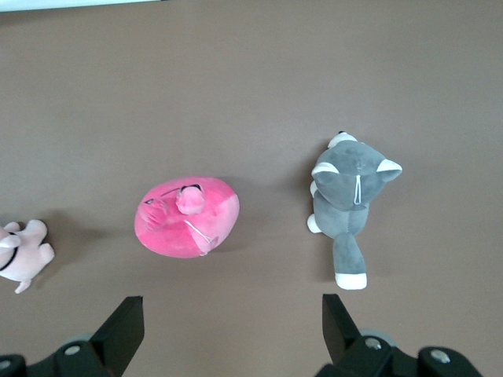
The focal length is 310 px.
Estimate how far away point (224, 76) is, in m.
0.62
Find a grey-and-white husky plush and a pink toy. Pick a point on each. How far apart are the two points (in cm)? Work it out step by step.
Grey-and-white husky plush: pixel (346, 200), depth ≈ 49.8 cm
Pink toy: pixel (189, 216), depth ≈ 44.3 cm
Difference across the image ≈ 24.7 cm
Depth difference = 49.8 − 44.3 = 5.5 cm
Total distance = √(difference across the image² + depth difference²) = √(24.7² + 5.5²) = 25.3 cm
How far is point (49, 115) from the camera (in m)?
0.63
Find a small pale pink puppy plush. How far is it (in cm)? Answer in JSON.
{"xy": [20, 259], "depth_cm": 57.5}
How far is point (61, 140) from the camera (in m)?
0.64
